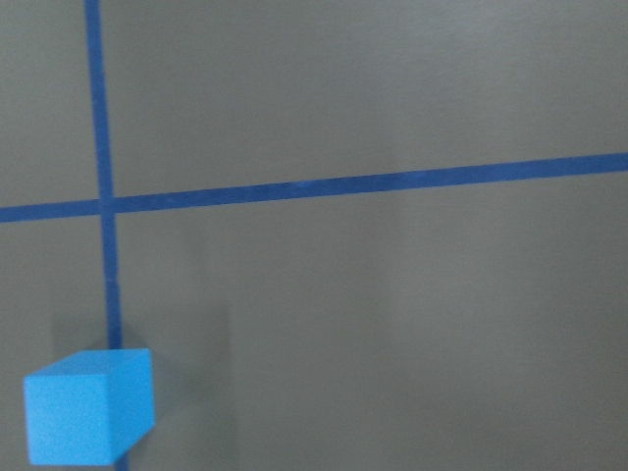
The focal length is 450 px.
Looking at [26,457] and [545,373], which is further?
[26,457]

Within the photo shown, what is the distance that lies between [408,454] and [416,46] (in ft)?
0.814

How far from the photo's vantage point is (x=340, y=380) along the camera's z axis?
0.926ft

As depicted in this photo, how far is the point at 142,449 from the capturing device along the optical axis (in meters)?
0.300

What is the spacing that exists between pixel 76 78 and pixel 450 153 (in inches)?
9.64

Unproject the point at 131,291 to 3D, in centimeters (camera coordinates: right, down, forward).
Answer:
(-11.9, 3.8, 29.7)

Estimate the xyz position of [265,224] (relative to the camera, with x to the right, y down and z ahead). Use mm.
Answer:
(-31, -6, 284)

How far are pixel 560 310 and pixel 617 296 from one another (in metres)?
0.032

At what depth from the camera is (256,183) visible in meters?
0.284

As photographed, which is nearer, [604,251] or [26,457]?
[604,251]

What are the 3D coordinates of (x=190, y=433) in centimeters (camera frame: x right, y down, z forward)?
(-8.1, 13.0, 29.5)

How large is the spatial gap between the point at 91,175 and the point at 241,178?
10.1 centimetres

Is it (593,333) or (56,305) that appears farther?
(56,305)

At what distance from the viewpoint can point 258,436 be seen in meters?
0.290

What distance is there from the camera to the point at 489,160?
0.267 meters

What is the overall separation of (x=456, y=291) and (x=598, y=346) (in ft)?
0.282

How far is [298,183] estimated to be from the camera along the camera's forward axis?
0.921 feet

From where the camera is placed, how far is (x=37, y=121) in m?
0.301

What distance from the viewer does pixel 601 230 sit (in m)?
0.260

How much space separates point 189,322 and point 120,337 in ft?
0.163

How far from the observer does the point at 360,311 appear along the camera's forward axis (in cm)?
27.9
